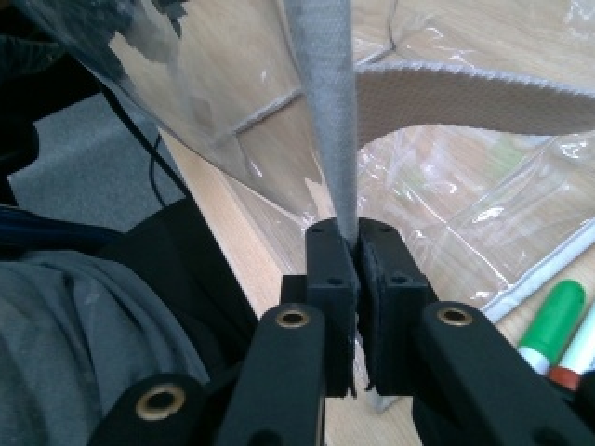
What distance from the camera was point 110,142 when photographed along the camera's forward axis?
5.038 feet

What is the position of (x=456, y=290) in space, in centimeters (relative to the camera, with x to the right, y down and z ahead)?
(8.9, 3.8, 22.3)

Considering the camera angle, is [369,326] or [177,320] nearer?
[369,326]

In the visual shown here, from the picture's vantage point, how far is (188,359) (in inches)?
10.95

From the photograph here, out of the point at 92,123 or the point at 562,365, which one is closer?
the point at 562,365

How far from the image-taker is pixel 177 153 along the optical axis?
34.6cm

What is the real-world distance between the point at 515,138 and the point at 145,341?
0.292 m

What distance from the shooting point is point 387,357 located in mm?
78

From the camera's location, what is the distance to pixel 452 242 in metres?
0.242

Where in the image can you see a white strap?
[330, 112]

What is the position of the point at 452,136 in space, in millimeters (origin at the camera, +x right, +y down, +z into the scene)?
(115, -64, 293)

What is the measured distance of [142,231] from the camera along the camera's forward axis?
0.403 m

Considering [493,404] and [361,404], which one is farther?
[361,404]

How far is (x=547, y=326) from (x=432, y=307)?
0.508 ft

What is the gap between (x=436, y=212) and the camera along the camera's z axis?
257 millimetres

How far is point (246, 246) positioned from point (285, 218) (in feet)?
0.107

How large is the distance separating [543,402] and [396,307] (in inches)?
1.15

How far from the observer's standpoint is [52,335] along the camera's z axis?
0.822ft
